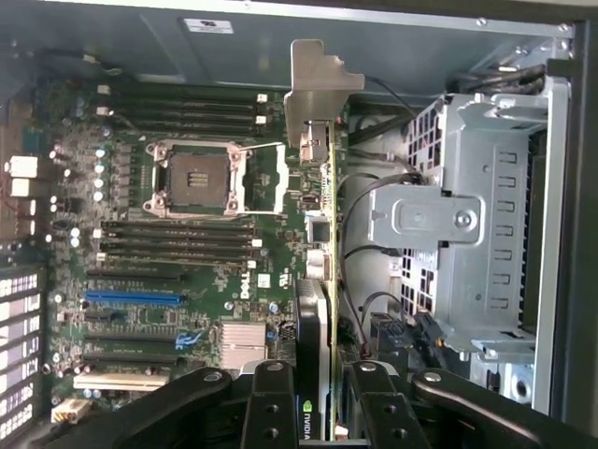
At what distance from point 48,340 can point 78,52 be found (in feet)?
0.878

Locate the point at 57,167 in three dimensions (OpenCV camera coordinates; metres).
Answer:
(-0.232, -0.059, 0.351)

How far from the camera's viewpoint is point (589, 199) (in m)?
0.215

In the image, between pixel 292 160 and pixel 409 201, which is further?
pixel 292 160

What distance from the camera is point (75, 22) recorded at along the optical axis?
0.249 metres

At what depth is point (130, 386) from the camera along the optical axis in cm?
34.5

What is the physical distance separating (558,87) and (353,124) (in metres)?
0.185

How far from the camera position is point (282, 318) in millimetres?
360

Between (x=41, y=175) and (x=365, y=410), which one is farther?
(x=41, y=175)

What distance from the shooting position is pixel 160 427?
8.0 cm

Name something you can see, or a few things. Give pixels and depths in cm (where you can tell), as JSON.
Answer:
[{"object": "motherboard", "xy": [186, 234], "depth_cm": 35.3}, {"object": "gpu", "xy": [322, 234]}, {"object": "metal drive cage", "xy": [468, 234], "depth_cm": 28.2}]

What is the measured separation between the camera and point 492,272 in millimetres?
284

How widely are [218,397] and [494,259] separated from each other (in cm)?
25.8

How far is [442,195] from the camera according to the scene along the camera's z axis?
0.947ft

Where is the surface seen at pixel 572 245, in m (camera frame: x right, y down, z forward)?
(0.163, 0.010, 0.217)

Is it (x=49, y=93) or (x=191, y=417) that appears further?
(x=49, y=93)

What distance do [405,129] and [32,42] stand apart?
333 mm

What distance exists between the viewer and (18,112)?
1.078 feet
